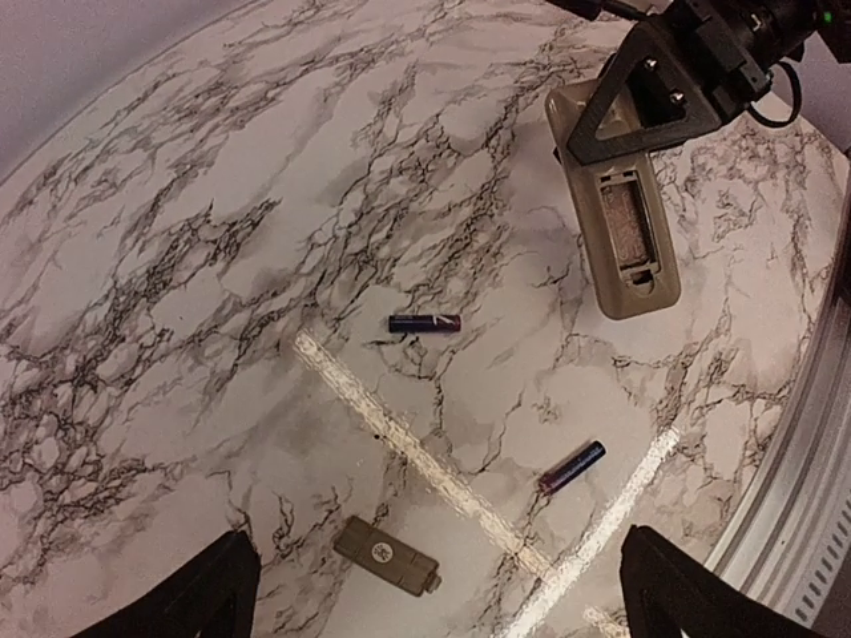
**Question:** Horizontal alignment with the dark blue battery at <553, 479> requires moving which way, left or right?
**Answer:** From what I can see, right.

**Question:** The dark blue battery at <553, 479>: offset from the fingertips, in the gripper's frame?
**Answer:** Move the gripper 0.066 m right, 0.089 m down and 0.120 m forward.

